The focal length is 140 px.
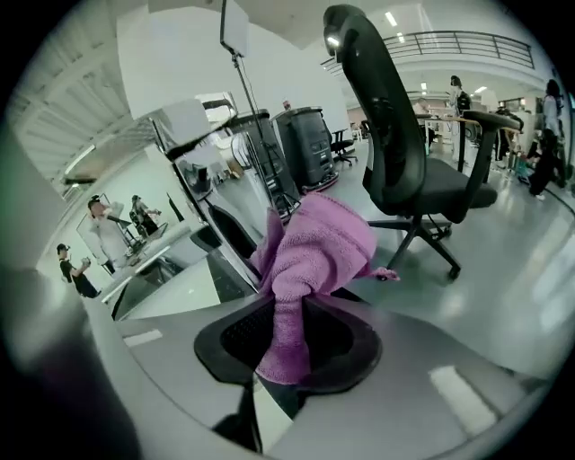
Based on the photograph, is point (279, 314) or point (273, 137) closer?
point (279, 314)

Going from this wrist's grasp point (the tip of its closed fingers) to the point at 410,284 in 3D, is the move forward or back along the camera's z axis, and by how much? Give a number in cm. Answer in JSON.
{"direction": "forward", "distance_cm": 39.6}

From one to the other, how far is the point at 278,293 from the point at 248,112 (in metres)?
1.208

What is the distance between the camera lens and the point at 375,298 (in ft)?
1.746

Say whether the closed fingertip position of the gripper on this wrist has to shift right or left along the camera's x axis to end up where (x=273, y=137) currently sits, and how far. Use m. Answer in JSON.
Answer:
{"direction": "left", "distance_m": 0.126}

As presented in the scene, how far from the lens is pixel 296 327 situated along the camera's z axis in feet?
0.289

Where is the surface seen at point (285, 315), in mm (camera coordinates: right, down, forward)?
(-2, 66, 90)

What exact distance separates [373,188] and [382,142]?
7.51 inches

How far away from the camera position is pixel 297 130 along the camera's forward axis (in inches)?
52.83

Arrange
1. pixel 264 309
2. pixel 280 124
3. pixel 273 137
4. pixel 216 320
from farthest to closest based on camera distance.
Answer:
pixel 280 124
pixel 273 137
pixel 264 309
pixel 216 320

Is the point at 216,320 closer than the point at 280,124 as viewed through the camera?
Yes

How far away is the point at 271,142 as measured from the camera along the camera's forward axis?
107.3 centimetres

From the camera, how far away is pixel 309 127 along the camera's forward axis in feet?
4.509

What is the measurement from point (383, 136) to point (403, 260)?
2.083ft

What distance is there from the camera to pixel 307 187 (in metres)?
1.672

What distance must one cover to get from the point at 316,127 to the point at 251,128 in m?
0.926

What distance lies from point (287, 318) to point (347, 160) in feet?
10.007

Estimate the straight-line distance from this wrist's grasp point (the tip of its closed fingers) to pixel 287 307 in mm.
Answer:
18

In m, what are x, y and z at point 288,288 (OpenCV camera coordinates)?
(0.000, 0.046, 0.095)

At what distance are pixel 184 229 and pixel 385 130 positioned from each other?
0.817 m

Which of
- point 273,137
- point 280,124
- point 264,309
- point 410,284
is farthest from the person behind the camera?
point 280,124

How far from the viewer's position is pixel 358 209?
1.170 m

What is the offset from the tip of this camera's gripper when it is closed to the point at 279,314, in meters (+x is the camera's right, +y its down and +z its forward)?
(0.000, 0.013, -0.016)

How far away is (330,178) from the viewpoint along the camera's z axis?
1728 millimetres

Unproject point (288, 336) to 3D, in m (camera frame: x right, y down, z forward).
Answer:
(0.000, 0.084, 0.086)

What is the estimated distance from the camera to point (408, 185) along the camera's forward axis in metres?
0.340

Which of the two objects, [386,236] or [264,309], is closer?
[264,309]
